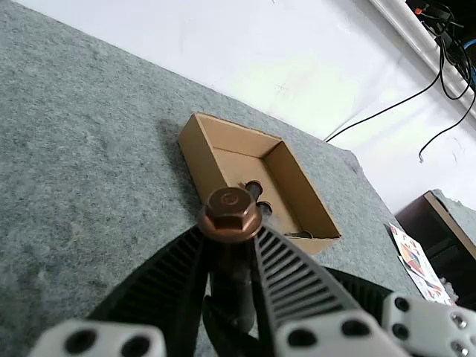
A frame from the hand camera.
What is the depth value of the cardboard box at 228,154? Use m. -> 0.412 m.
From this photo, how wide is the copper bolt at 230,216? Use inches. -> 0.8 in.
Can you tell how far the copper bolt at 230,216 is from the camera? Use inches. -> 4.1 in.
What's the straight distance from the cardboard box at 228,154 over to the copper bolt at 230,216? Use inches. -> 12.2 in.
